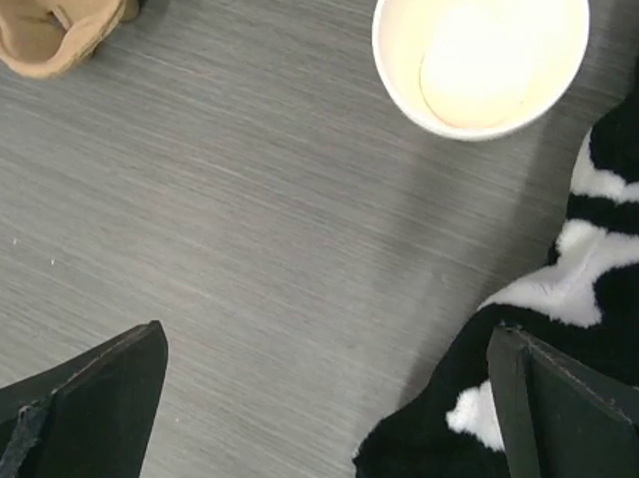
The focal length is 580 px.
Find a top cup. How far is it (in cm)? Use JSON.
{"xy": [481, 11], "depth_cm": 30.4}
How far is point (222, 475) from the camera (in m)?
0.402
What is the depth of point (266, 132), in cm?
37.0
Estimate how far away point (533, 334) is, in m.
0.252
